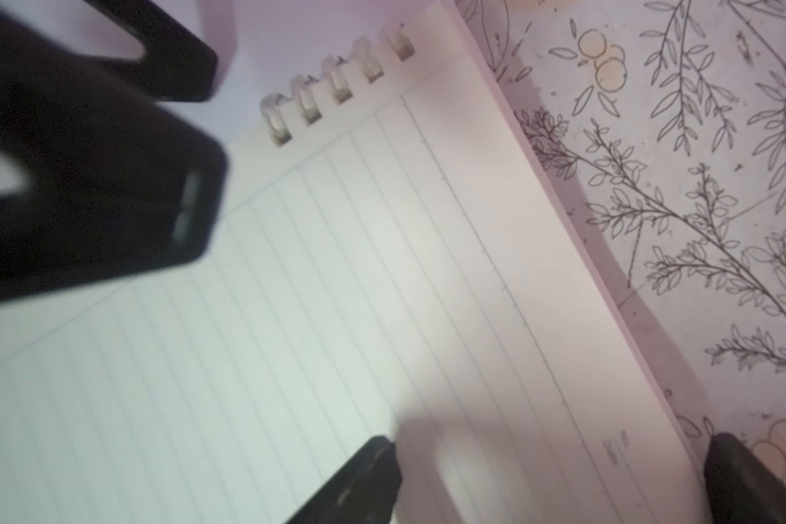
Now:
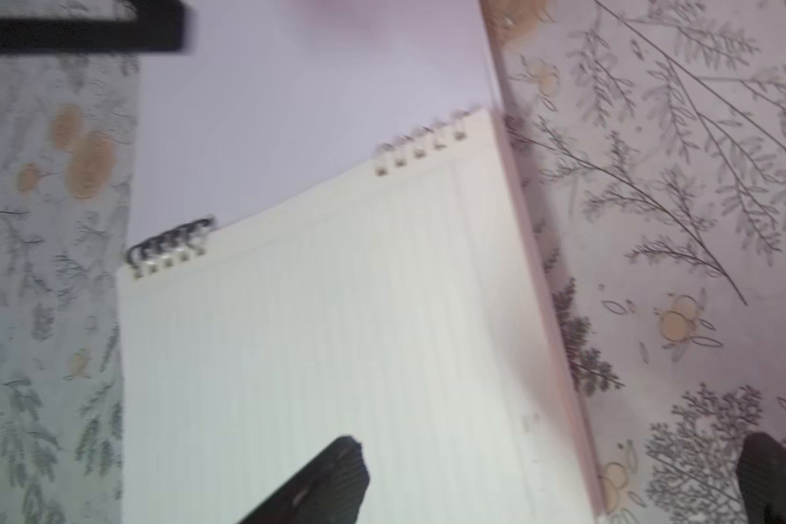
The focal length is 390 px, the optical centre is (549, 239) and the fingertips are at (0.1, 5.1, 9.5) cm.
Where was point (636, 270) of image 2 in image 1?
[719, 375]
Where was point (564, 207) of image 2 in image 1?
[621, 266]
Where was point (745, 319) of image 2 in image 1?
out of view
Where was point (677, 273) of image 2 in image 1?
[777, 386]
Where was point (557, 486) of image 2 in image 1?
out of view
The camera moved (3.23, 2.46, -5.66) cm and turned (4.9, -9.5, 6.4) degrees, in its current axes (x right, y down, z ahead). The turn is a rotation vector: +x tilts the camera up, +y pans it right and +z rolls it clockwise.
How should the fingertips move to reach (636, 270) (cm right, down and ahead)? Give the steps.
In image 1: (719, 375)
Lens distortion: small
Corrected for the turn = (719, 375) rotated by (-4.9, 9.5, -6.4) degrees = (829, 403)
Disparity in x = 829 − 636 = 193 px
Pixels from centre = 829 − 549 = 280 px
Depth = (focal length × move right − pixels from centre × move ahead) ÷ disparity = (390 × 3.23 − 280 × (-5.66)) ÷ 193 = (1259.7 − (-1584.8)) ÷ 193 = 2844.5 ÷ 193 = 14.7 cm
Right of the camera = (x − centre x) × depth ÷ focal length = (636 − 549) × 14.7 ÷ 390 = 3.3 cm
Down from the camera = (y − centre y) × depth ÷ focal length = (270 − 239) × 14.7 ÷ 390 = 1.2 cm
Offset = (right, down, depth) − fingertips = (3.3, 1.2, 14.7) − (0.1, 5.1, 9.5) = (3.2, -3.9, 5.2) cm
Is that point where the fingertips would close? no
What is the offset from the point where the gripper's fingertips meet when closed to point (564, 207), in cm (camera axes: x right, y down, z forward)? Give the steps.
In image 1: (621, 266)
Lens distortion: small
Corrected for the turn = (621, 266) rotated by (-4.9, 9.5, -6.4) degrees = (696, 289)
Disparity in x = 696 − 564 = 132 px
Pixels from centre = 696 − 549 = 147 px
Depth = (focal length × move right − pixels from centre × move ahead) ÷ disparity = (390 × 3.23 − 147 × (-5.66)) ÷ 132 = (1259.7 − (-832.02)) ÷ 132 = 2091.72 ÷ 132 = 15.8 cm
Right of the camera = (x − centre x) × depth ÷ focal length = (564 − 549) × 15.8 ÷ 390 = 0.6 cm
Down from the camera = (y − centre y) × depth ÷ focal length = (207 − 239) × 15.8 ÷ 390 = -1.3 cm
Offset = (right, down, depth) − fingertips = (0.6, -1.3, 15.8) − (0.1, 5.1, 9.5) = (0.5, -6.4, 6.3) cm
Is that point where the fingertips would close? no
